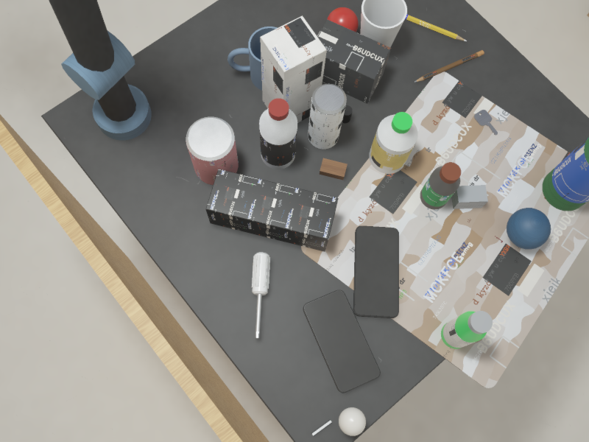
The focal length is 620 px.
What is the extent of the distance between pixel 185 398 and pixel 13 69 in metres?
1.237

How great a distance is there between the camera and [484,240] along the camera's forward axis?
3.348 ft

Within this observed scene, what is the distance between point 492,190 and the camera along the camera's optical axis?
1.048 metres

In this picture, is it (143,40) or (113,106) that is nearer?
(113,106)

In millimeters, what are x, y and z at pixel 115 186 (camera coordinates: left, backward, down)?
(298, -1032, -57)

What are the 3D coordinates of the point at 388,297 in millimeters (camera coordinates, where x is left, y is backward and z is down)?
(-148, -978, 120)

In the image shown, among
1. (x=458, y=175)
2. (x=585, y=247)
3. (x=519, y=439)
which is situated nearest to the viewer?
(x=458, y=175)

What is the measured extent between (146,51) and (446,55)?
1.779 ft

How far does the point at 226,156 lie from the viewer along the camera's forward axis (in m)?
0.946

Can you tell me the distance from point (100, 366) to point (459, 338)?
4.052 feet

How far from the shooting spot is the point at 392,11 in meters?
1.067

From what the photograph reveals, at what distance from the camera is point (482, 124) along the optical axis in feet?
3.552

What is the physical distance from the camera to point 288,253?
100.6cm

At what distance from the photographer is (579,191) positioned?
0.962 m

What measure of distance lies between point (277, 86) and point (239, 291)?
326 mm

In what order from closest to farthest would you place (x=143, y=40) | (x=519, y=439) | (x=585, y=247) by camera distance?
(x=519, y=439)
(x=585, y=247)
(x=143, y=40)

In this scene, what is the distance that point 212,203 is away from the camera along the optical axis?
0.950 m

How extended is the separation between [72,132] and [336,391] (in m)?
0.614

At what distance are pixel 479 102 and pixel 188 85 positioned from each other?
20.25 inches

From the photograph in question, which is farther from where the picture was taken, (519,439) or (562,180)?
(519,439)

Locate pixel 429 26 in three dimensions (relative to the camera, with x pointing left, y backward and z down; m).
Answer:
(-0.247, -1.137, -0.356)

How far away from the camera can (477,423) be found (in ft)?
5.854

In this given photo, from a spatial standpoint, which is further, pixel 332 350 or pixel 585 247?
pixel 585 247
